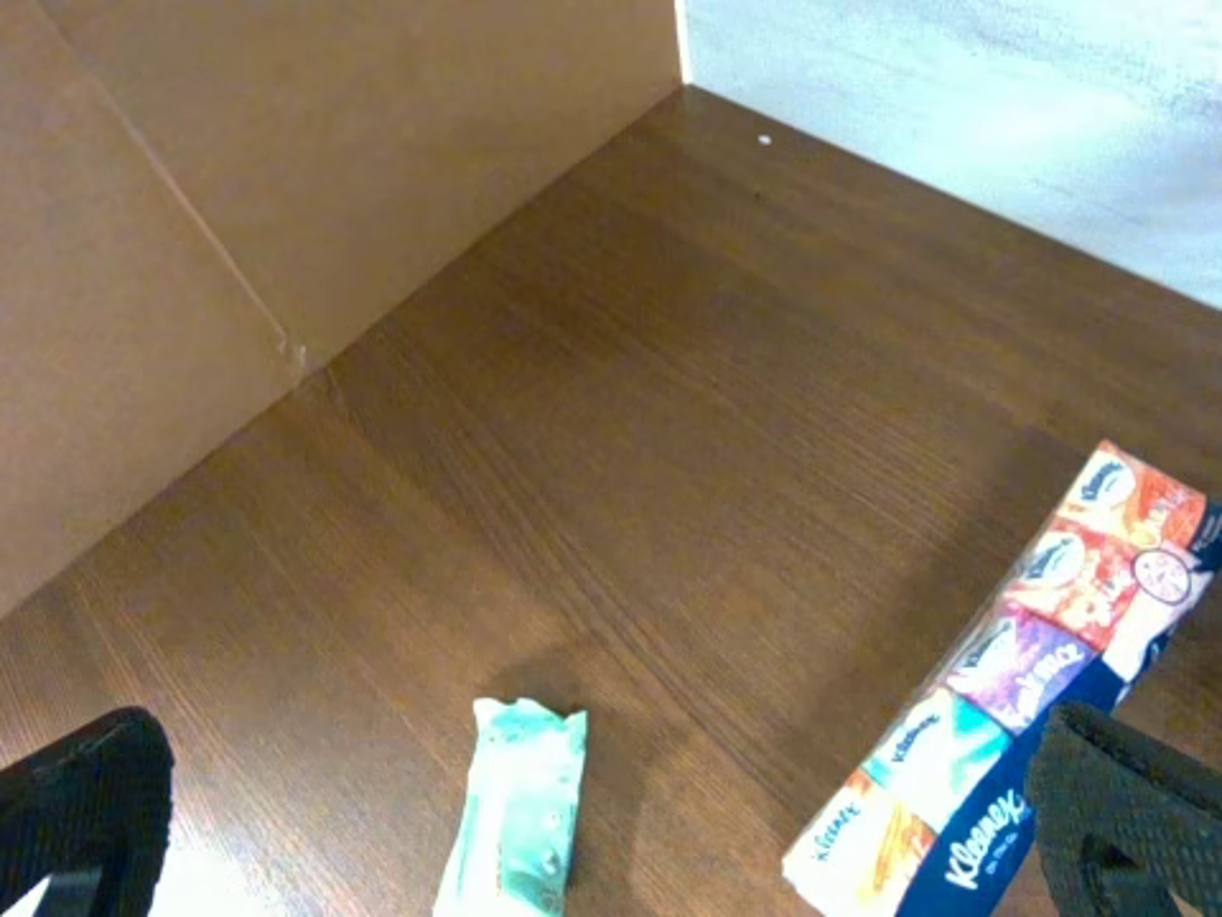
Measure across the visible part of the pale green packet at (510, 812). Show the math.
Real span ≈ 5.2 cm
Endpoints: (467, 805), (573, 823)
Span in pixels = sqrt((573 - 467)^2 + (823 - 805)^2) = 108 px
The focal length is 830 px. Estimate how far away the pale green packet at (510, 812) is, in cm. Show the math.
Depth = focal length * real span / span in pixels = 830 * 5.2 / 108 = 40.0 cm
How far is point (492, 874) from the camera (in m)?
0.366
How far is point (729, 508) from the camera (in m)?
0.501
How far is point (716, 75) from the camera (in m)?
0.706
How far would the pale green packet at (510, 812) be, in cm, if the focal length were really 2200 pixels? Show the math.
Depth = focal length * real span / span in pixels = 2200 * 5.2 / 108 = 105.9 cm
